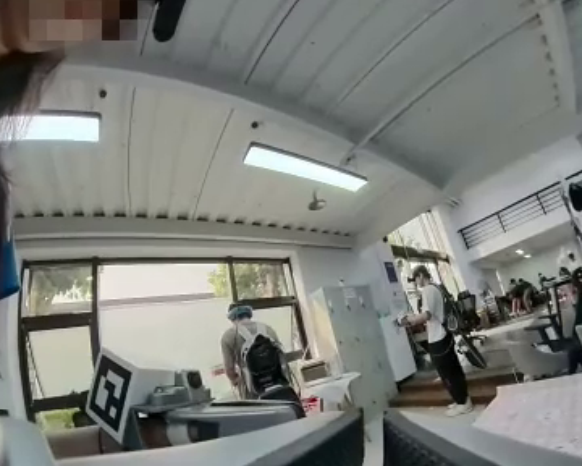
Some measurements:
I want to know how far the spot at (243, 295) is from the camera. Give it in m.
3.451m
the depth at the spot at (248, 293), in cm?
349.5cm
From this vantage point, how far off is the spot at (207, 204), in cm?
295.8cm
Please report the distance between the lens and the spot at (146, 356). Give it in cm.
264.1cm
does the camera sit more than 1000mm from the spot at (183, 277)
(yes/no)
Yes
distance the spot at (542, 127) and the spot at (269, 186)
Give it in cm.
327.9cm
